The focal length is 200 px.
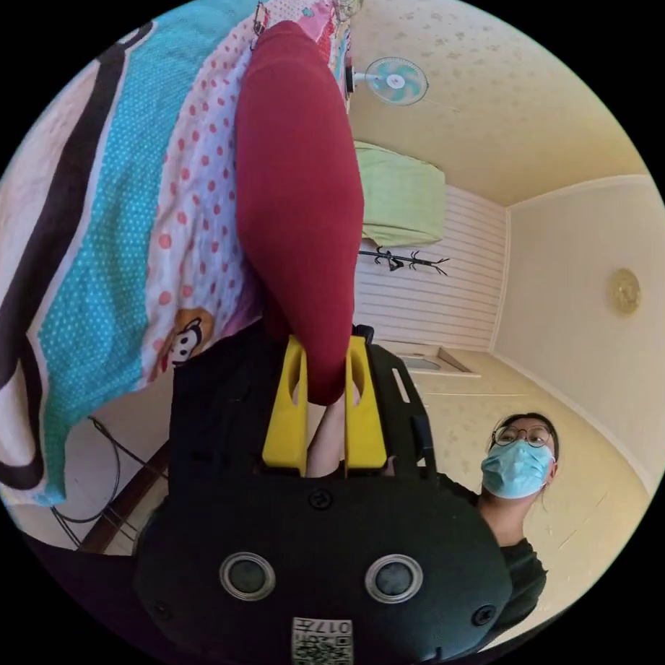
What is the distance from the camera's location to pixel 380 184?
5.693 feet

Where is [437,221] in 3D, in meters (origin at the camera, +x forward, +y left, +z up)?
(1.914, -1.167, 1.248)

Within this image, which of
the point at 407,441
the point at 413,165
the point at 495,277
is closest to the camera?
the point at 407,441

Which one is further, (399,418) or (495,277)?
(495,277)

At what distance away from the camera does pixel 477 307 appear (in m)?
2.456

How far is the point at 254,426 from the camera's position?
6.8 centimetres

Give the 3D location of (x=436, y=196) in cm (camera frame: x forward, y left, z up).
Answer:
(181.7, -116.3, 153.5)

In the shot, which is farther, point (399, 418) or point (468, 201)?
point (468, 201)

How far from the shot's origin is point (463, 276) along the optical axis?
7.674 feet

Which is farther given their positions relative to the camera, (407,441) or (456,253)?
(456,253)

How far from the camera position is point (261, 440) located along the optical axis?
0.210ft

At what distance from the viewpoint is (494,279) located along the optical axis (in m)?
2.329

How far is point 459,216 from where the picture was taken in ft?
6.870

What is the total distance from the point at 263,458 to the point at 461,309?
3.033m

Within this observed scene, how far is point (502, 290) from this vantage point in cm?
235.0

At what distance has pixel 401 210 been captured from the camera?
6.052 feet

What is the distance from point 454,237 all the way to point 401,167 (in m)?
1.101

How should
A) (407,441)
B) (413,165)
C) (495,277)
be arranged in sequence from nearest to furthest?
(407,441) < (413,165) < (495,277)

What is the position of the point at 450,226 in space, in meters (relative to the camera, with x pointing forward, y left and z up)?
(2.137, -1.488, 1.354)

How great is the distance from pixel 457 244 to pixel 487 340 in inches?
59.69

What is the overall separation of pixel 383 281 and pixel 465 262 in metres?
1.172

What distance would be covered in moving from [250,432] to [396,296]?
2.593 metres

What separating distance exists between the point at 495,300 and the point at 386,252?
1.832 m
